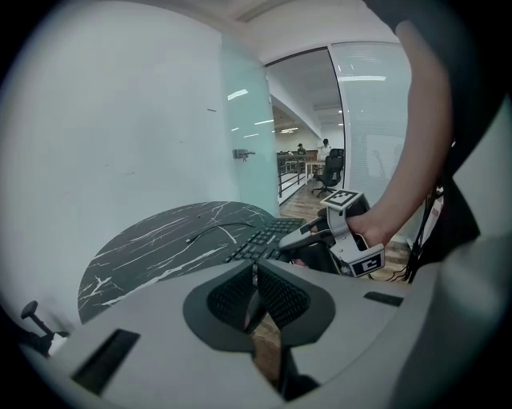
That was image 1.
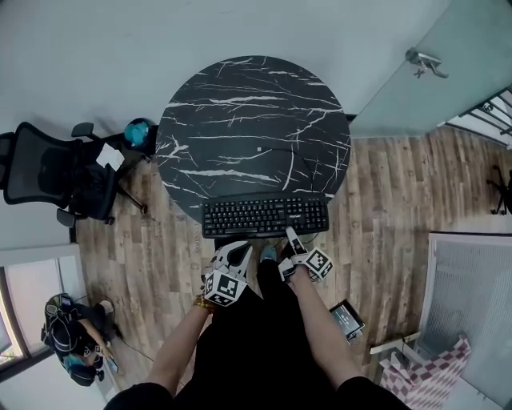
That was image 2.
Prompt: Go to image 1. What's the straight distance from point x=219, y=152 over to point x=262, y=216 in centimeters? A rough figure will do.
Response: Roughly 74 cm.

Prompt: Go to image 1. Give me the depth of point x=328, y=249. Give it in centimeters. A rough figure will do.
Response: Roughly 18 cm.

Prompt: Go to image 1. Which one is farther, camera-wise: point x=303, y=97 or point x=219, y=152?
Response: Point x=303, y=97.

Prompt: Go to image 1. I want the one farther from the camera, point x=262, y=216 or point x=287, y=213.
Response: Point x=287, y=213.

